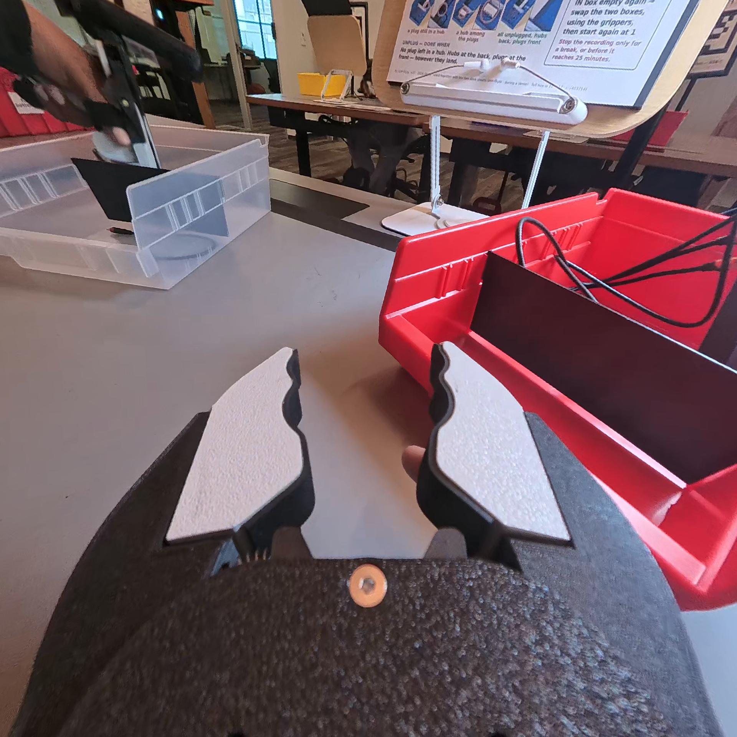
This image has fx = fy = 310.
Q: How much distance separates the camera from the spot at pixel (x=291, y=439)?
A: Around 3.2 inches.
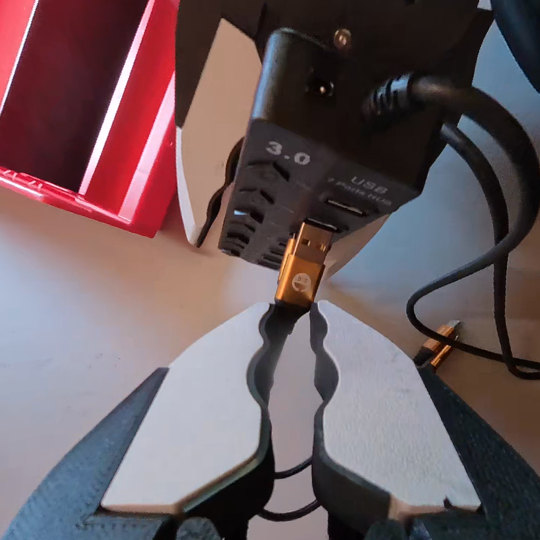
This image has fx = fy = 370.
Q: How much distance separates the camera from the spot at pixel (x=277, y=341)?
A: Around 5.1 inches.
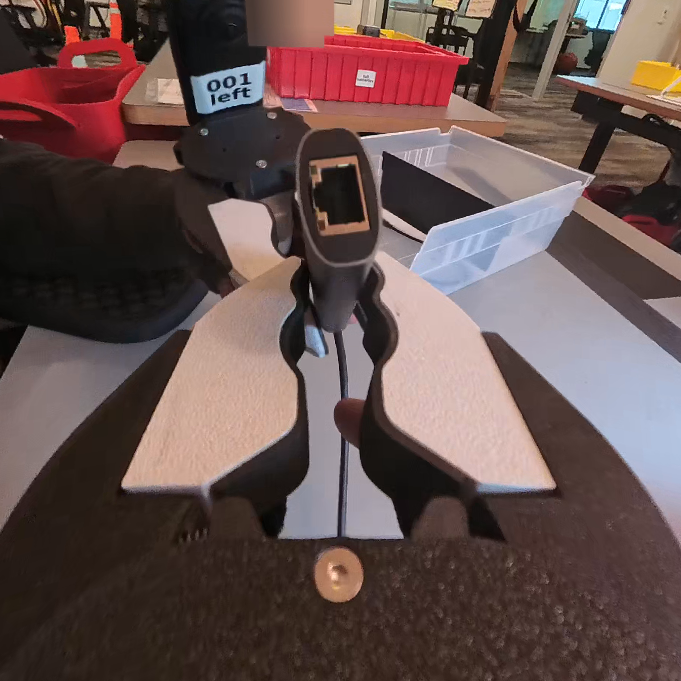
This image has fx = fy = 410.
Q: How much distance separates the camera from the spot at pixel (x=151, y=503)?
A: Around 2.5 inches.
